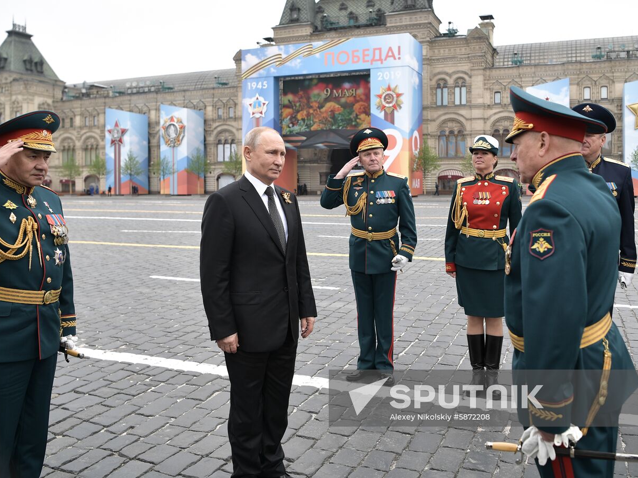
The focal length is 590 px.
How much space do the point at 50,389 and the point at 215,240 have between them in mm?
1190

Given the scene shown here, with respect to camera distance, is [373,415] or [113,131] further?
[113,131]

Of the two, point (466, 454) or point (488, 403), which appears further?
point (488, 403)

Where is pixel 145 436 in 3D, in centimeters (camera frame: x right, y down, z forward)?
(-121, 138, 410)

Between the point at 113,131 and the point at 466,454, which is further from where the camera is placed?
the point at 113,131

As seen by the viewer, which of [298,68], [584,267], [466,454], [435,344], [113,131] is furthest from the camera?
[113,131]

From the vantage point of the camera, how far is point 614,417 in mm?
2403

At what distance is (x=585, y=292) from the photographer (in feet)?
7.24

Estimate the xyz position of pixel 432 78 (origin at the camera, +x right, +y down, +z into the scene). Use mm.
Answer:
(9702, -13758, 51106)

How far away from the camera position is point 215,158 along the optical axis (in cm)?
6175

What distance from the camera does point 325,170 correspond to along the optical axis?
189ft

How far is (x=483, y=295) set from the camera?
16.5 feet

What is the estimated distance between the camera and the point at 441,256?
41.1ft

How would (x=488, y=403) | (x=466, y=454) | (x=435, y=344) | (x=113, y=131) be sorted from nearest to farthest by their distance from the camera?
(x=466, y=454) < (x=488, y=403) < (x=435, y=344) < (x=113, y=131)

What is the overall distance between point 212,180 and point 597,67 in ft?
122

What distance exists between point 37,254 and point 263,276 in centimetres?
120

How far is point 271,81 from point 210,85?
893 inches

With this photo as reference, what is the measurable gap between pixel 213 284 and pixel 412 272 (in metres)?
7.83

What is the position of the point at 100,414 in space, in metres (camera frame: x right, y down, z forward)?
(-1.66, 1.34, 4.47)

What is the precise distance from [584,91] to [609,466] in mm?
52210

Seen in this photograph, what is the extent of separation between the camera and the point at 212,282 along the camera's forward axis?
3231 mm

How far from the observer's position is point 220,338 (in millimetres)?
3219

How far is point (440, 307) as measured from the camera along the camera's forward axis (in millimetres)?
7990
